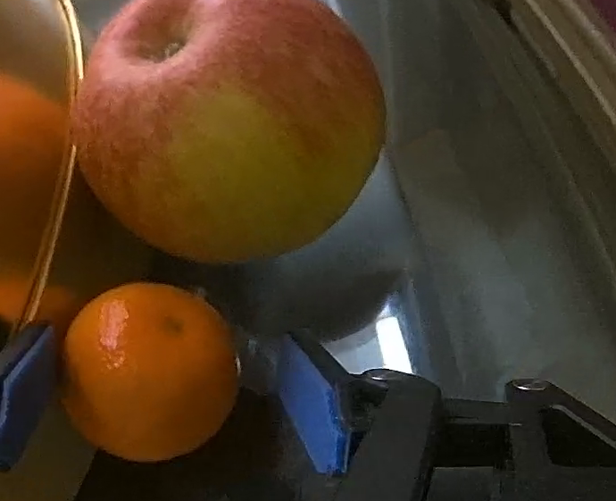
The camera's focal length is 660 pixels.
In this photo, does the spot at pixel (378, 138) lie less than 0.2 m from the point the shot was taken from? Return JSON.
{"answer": true}
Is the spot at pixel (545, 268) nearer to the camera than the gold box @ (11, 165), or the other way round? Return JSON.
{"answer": "gold box @ (11, 165)"}
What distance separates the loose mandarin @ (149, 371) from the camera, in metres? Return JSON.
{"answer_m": 0.129}
